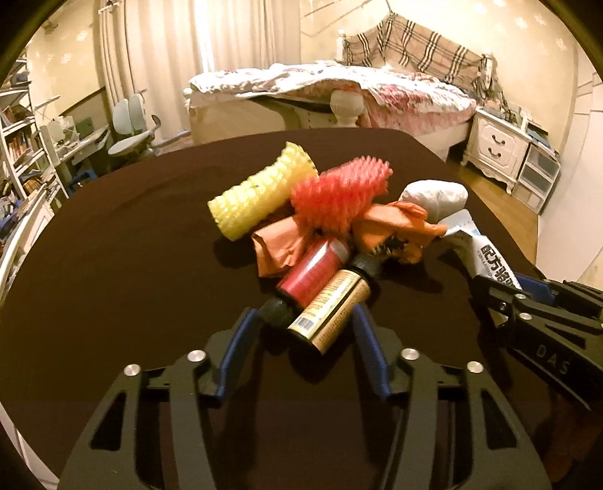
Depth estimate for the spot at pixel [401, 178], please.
24.0 centimeters

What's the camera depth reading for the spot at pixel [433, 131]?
93.4 centimeters

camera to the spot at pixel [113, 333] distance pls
12.3 centimeters

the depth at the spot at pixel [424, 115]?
79.0 centimeters

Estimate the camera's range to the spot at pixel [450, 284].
14.3 centimeters

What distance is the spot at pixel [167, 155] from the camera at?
34.2 centimeters

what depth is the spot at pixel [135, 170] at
32.0 centimeters

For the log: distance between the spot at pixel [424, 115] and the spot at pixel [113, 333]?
116.7 centimeters

